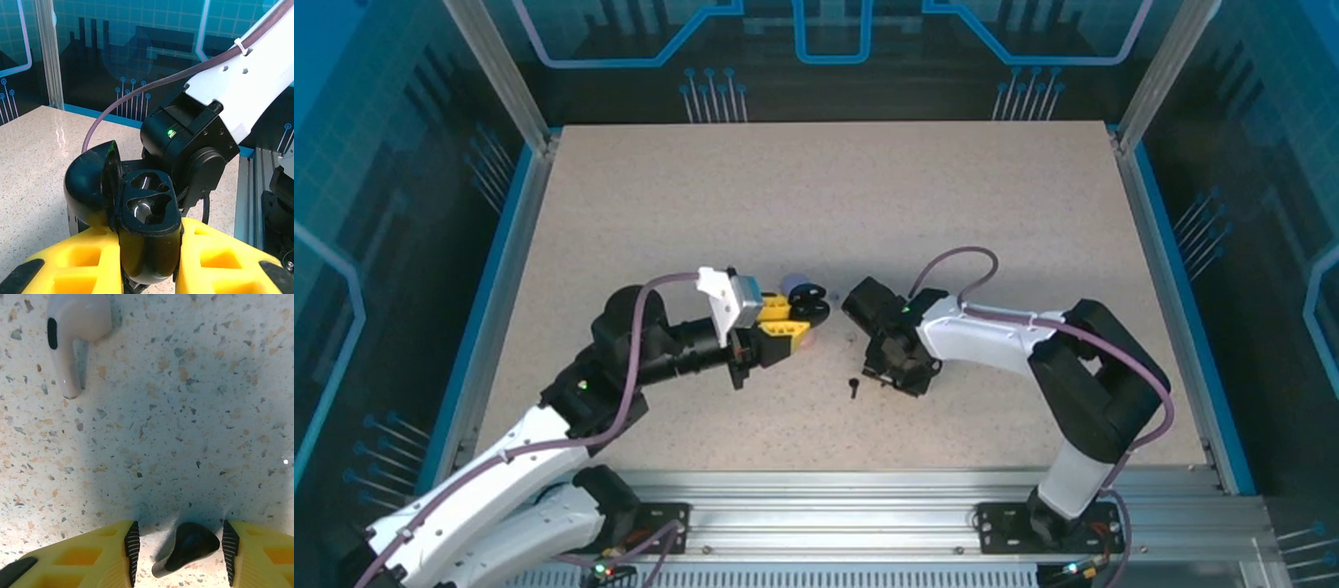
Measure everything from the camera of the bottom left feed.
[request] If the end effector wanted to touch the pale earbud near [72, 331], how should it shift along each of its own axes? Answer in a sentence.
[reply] The fingertips need to go 30 mm to the left, 71 mm up and 3 mm forward.
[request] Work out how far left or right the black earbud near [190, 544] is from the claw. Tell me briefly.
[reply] Roughly 3 mm to the right.
